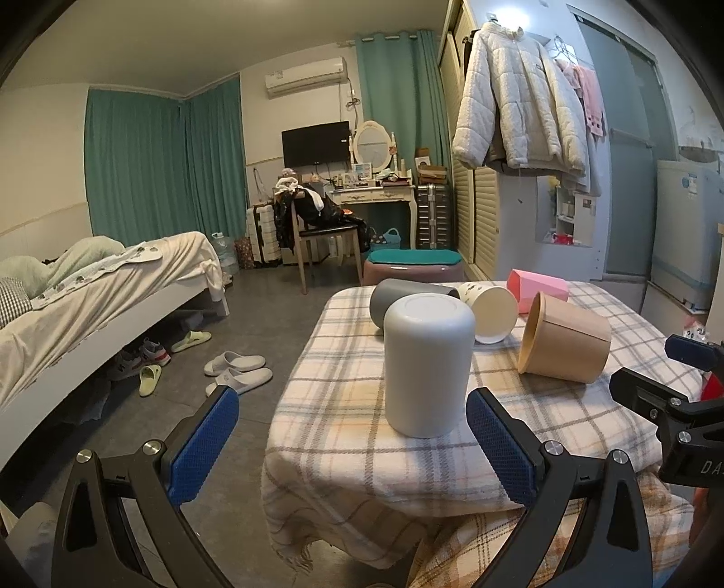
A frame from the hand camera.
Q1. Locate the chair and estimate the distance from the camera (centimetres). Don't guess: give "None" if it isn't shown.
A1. (x=317, y=235), 184.1 cm

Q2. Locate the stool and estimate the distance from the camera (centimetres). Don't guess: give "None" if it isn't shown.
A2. (x=412, y=265), 82.3 cm

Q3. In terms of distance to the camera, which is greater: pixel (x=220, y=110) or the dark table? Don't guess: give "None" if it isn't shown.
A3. None

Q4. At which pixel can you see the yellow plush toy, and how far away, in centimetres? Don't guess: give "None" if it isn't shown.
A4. None

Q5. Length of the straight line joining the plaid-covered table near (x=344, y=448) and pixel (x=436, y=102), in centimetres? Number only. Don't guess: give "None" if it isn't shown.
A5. 297.6

